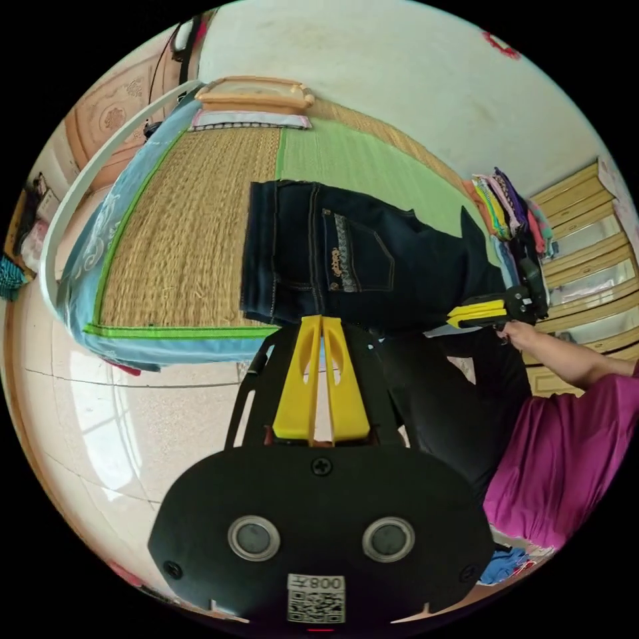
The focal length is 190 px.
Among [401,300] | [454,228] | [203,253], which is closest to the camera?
[203,253]

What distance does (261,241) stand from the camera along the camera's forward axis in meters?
0.275

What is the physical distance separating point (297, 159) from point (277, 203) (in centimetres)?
28.4

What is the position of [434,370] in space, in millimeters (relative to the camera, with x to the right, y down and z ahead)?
(243, 98, 354)

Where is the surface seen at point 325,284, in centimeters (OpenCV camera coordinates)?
(0.5, -7.0, 32.0)

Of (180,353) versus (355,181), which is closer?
(180,353)

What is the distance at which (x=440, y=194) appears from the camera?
2.317 ft

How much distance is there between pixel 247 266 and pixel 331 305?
0.496 ft

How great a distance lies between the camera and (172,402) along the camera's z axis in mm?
692

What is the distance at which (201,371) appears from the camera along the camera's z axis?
30.48 inches

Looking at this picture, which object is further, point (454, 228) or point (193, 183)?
point (454, 228)

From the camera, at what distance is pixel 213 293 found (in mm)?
282

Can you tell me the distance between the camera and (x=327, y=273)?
1.071 feet

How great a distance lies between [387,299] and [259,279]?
257mm

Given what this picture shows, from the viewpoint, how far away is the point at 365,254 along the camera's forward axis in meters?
0.378

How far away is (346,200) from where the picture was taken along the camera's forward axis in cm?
36.2

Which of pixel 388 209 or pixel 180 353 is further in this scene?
pixel 388 209

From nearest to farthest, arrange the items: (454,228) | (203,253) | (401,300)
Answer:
(203,253)
(401,300)
(454,228)

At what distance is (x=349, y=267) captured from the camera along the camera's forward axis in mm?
349

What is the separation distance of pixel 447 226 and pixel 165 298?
0.996 m

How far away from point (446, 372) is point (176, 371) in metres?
1.048

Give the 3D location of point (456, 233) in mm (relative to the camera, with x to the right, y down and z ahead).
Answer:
(628, -424, 678)

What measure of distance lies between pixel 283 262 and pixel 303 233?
0.250 feet
